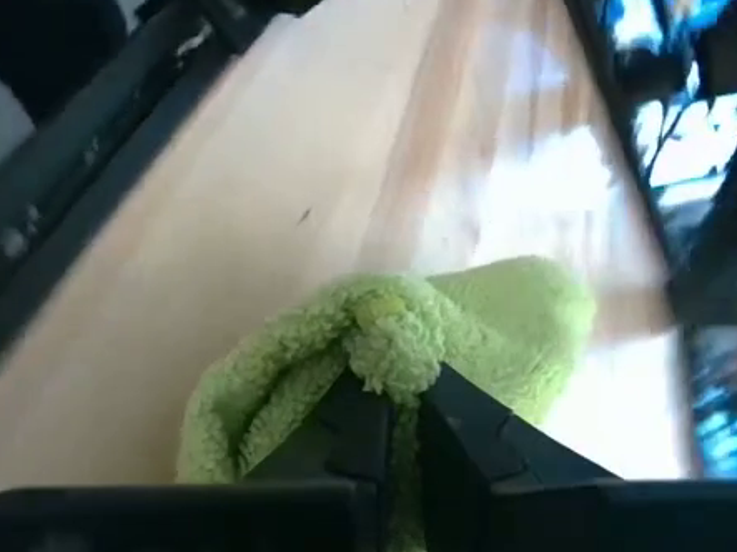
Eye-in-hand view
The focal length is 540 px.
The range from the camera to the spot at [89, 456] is 9.8 cm.
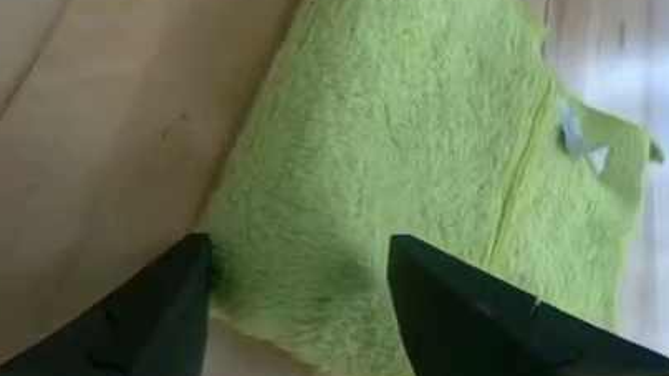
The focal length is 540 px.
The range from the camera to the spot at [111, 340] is 6.3 cm.
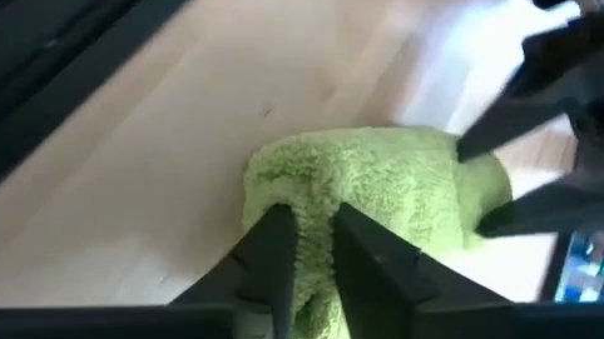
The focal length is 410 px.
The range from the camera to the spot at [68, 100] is 7.4 cm.
